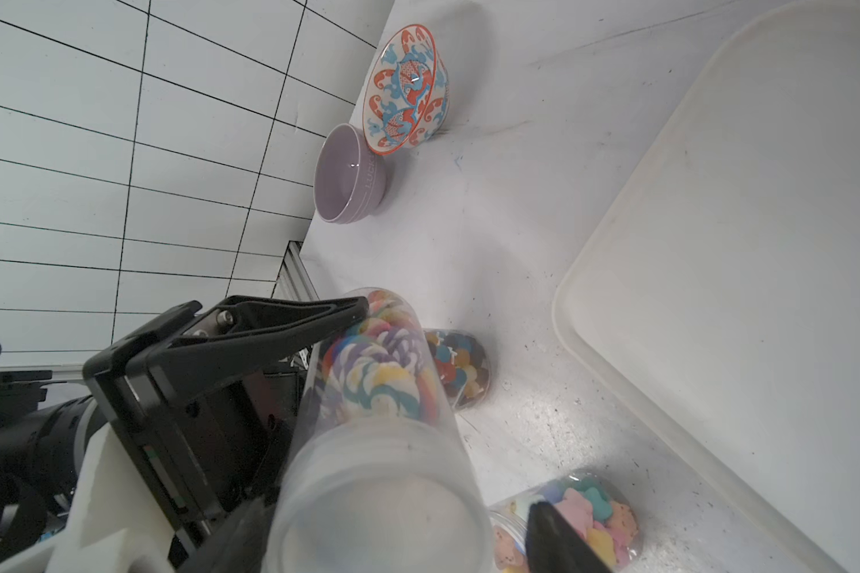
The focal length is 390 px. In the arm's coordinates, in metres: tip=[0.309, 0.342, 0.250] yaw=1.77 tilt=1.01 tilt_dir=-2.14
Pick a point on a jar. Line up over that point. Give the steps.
Jar: pixel (587, 500)
Where the gripper would land: (670, 432)
Error right in the image ≈ -0.041 m
Error up in the image ≈ -0.042 m
Image right, in the arm's axes = (cos(yaw), sin(yaw)) = (cos(1.77), sin(1.77)) = (-0.198, 0.980)
Image up, in the arm's axes = (-sin(yaw), cos(yaw)) = (-0.980, -0.198)
Move = error right × image right + error up × image up = -0.041 × (-0.198, 0.980) + (-0.042) × (-0.980, -0.198) = (0.049, -0.032) m
Target = tip + move = (0.309, 0.342) + (0.049, -0.032) = (0.358, 0.310) m
Distance to move = √(0.049² + (-0.032)²) = 0.059 m
Lined up before the move (within 0.02 m)? 0.059 ≥ 0.02, so no
